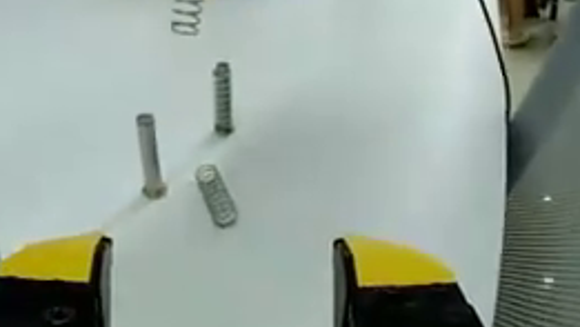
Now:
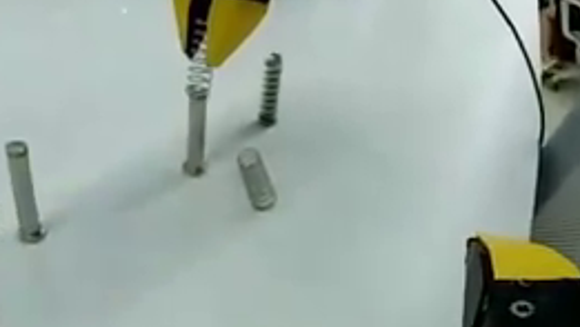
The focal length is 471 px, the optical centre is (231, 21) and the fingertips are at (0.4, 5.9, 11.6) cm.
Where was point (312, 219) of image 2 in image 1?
[275, 229]
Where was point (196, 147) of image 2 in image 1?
[153, 170]
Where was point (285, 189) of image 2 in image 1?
[246, 202]
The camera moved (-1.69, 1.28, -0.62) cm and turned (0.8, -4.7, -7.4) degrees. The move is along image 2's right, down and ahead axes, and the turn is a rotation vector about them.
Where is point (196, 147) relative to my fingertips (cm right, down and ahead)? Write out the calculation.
In image 1: (153, 170)
Lens distortion: too large to triangulate
Estimated depth ~ 30.2 cm
Right of the camera ~ -2.3 cm
Down from the camera ~ 8.3 cm
From the fingertips = (right, down, depth) - fingertips = (-2.3, 8.3, 30.2) - (0.4, 5.9, 11.6) = (-2.7, 2.4, 18.6) cm
If I closed now, would that point be between the fingertips? no
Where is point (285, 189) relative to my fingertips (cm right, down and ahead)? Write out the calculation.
In image 1: (246, 202)
Lens distortion: too large to triangulate
Estimated depth ~ 29.4 cm
Right of the camera ~ 3.5 cm
Down from the camera ~ 11.0 cm
From the fingertips = (right, down, depth) - fingertips = (3.5, 11.0, 29.4) - (0.4, 5.9, 11.6) = (3.1, 5.1, 17.8) cm
If I closed now, would that point be between the fingertips? no
